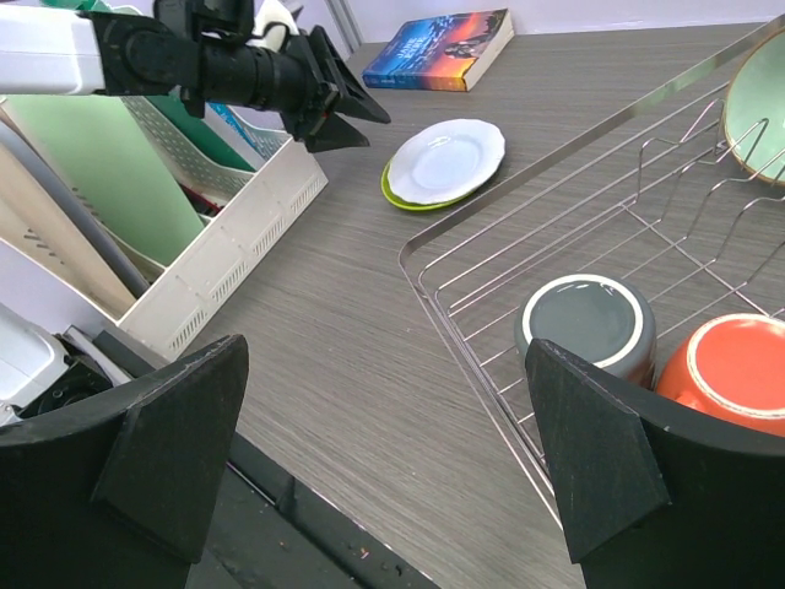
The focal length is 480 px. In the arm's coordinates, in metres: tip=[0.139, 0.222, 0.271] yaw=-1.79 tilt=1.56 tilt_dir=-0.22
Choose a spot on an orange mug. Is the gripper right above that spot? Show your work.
Orange mug: at (726, 373)
Where the gripper would land: (531, 537)
Offset right in the image ≈ 0.124 m
Offset up in the image ≈ 0.038 m
Image right, in the arm's axes = (cos(yaw), sin(yaw)) = (cos(-1.79), sin(-1.79)) = (-0.217, -0.976)
Image up, in the arm's axes = (-sin(yaw), cos(yaw)) = (0.976, -0.217)
Move = offset right * image right + offset up * image up = 0.124 * (-0.217, -0.976) + 0.038 * (0.976, -0.217) = (0.010, -0.129) m
New position = tip + move = (0.139, 0.222) + (0.010, -0.129) = (0.149, 0.093) m
Distance to move = sqrt(0.010^2 + (-0.129)^2) = 0.129 m
Lined up (within 0.02 m)? 0.129 >= 0.02, so no
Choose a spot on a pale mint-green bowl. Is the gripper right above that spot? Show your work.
Pale mint-green bowl: at (756, 95)
Where the gripper would land: (531, 537)
Offset right in the image ≈ 0.252 m
Offset up in the image ≈ 0.298 m
Image right, in the arm's axes = (cos(yaw), sin(yaw)) = (cos(-1.79), sin(-1.79)) = (-0.217, -0.976)
Image up, in the arm's axes = (-sin(yaw), cos(yaw)) = (0.976, -0.217)
Move = offset right * image right + offset up * image up = 0.252 * (-0.217, -0.976) + 0.298 * (0.976, -0.217) = (0.236, -0.311) m
New position = tip + move = (0.139, 0.222) + (0.236, -0.311) = (0.375, -0.089) m
Distance to move = sqrt(0.236^2 + (-0.311)^2) = 0.390 m
Lined up (within 0.02 m)? 0.390 >= 0.02, so no
